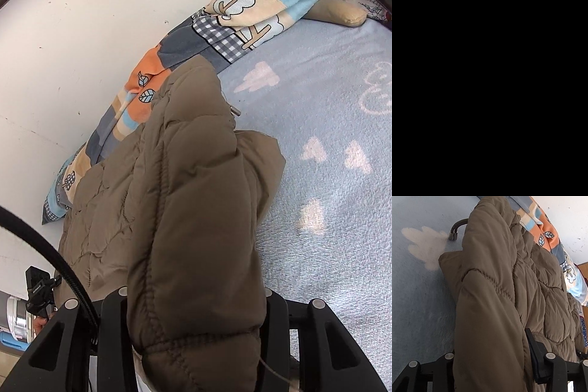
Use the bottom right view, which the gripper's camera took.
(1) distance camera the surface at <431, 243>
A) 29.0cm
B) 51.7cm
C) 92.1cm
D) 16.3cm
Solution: D
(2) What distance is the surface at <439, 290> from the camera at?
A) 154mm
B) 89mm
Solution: A
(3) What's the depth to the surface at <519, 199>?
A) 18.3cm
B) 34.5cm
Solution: B
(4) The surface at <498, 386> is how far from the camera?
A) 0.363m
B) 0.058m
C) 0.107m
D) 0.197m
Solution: B
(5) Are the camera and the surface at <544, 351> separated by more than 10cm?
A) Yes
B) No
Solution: B
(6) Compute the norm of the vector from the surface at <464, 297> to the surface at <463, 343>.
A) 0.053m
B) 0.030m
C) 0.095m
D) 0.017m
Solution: B
